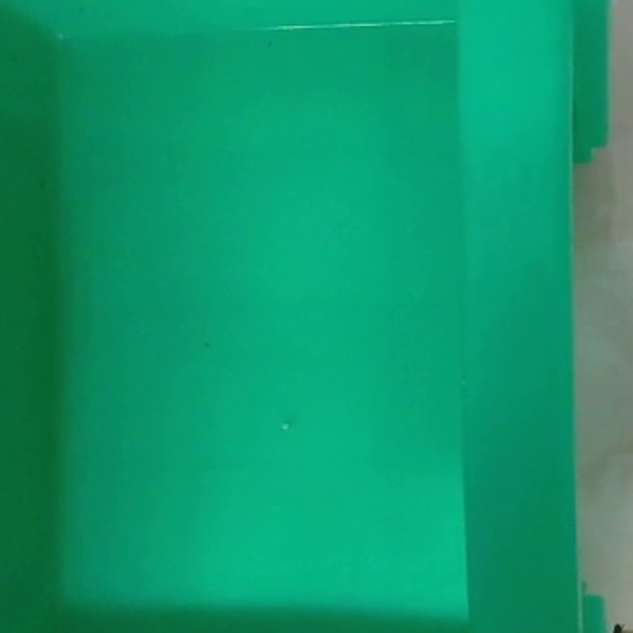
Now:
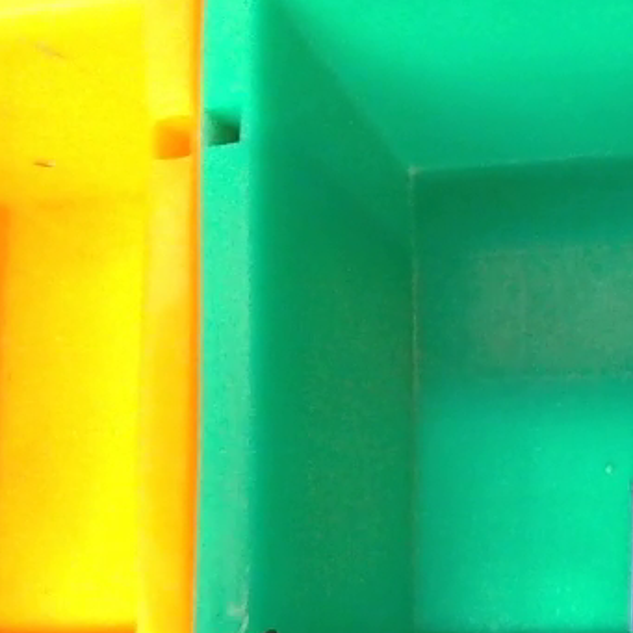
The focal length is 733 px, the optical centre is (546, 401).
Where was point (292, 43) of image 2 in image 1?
out of view
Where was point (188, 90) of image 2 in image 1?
out of view
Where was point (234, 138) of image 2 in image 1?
out of view
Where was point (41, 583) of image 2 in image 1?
out of view
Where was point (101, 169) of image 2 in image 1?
out of view
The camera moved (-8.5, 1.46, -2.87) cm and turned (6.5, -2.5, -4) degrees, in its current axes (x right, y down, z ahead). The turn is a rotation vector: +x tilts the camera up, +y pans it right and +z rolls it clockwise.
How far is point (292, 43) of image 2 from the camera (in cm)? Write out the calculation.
Match in image 1: out of view, so can't triangulate
Estimated depth: about 12.5 cm
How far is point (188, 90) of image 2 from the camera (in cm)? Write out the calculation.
Match in image 1: out of view, so can't triangulate
Estimated depth: about 11.6 cm
